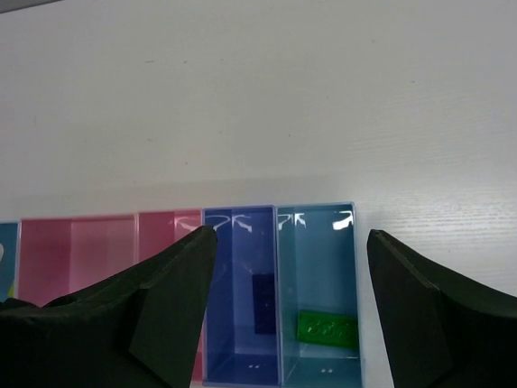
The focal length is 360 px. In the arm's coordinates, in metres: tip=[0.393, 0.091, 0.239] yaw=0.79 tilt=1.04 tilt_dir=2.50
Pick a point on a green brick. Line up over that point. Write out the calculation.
Green brick: at (318, 328)
Spot straight below the gripper: (344, 241)
Error right in the picture ≈ -0.030 m
Error up in the picture ≈ -0.089 m
Picture right, in the arm's axes = (cos(yaw), sin(yaw)) = (cos(0.79), sin(0.79)) = (0.704, 0.710)
Picture up, in the arm's axes = (-sin(yaw), cos(yaw)) = (-0.710, 0.704)
Move = error right * picture right + error up * picture up = -0.030 * (0.704, 0.710) + (-0.089) * (-0.710, 0.704) = (0.042, -0.084) m
Target = tip + move = (0.393, 0.091) + (0.042, -0.084) = (0.435, 0.007) m
Distance to move = sqrt(0.042^2 + (-0.084)^2) = 0.094 m
Already lined up (within 0.02 m)? 0.094 >= 0.02, so no
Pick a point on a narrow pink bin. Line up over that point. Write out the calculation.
Narrow pink bin: at (161, 229)
Spot straight below the gripper: (344, 241)
Error right in the picture ≈ -0.203 m
Error up in the picture ≈ 0.016 m
Picture right, in the arm's axes = (cos(yaw), sin(yaw)) = (cos(0.79), sin(0.79)) = (0.704, 0.710)
Picture up, in the arm's axes = (-sin(yaw), cos(yaw)) = (-0.710, 0.704)
Move = error right * picture right + error up * picture up = -0.203 * (0.704, 0.710) + 0.016 * (-0.710, 0.704) = (-0.154, -0.133) m
Target = tip + move = (0.393, 0.091) + (-0.154, -0.133) = (0.239, -0.042) m
Distance to move = sqrt((-0.154)^2 + (-0.133)^2) = 0.203 m
Already lined up (within 0.02 m)? 0.203 >= 0.02, so no
